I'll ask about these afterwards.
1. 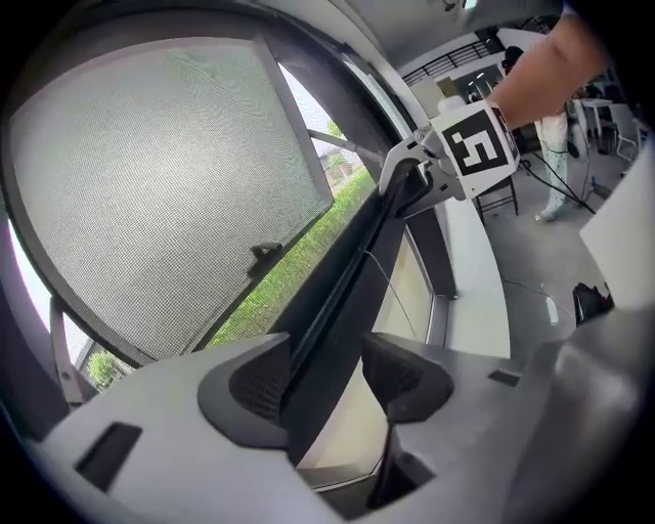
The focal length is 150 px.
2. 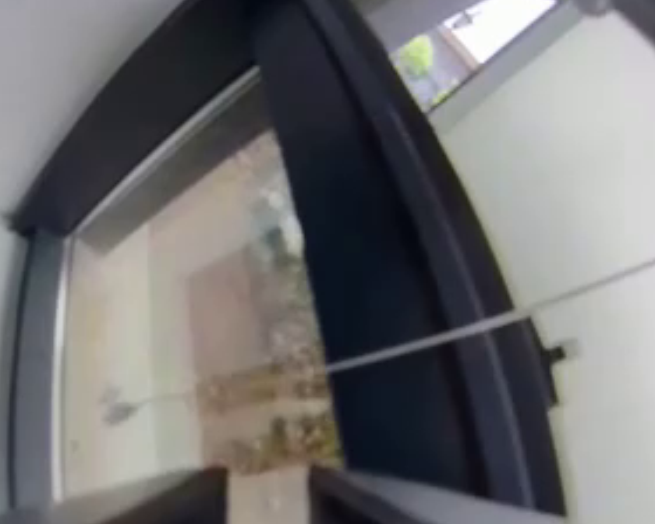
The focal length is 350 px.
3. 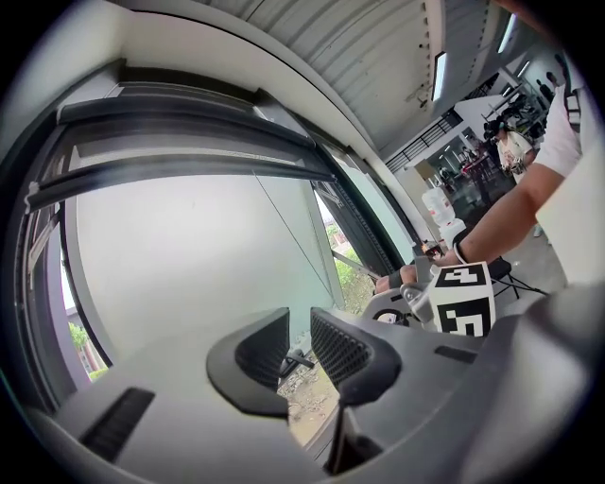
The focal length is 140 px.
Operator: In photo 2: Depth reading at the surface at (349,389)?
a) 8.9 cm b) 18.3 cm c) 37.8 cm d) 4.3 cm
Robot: b) 18.3 cm
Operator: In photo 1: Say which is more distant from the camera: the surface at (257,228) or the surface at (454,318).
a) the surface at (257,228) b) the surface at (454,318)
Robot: b) the surface at (454,318)
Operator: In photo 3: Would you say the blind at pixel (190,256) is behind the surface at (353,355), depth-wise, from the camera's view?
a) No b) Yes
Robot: b) Yes
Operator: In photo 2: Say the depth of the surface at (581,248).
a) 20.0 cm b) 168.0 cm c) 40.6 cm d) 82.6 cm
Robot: c) 40.6 cm
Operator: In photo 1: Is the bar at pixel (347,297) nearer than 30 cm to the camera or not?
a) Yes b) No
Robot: a) Yes
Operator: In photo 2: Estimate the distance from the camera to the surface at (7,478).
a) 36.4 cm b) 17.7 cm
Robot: a) 36.4 cm
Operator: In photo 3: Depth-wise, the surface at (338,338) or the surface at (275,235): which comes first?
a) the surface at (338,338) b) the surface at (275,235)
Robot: a) the surface at (338,338)
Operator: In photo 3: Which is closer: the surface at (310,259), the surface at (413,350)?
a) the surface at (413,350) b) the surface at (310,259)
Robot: a) the surface at (413,350)
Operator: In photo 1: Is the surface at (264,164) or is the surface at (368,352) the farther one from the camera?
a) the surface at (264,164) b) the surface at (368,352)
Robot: a) the surface at (264,164)
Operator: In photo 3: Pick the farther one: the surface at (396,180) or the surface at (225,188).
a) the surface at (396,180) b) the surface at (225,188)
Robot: a) the surface at (396,180)
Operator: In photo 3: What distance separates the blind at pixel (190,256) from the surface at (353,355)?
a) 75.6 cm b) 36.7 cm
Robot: b) 36.7 cm
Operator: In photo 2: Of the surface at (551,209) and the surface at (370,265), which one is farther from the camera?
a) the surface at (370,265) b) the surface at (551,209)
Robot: b) the surface at (551,209)
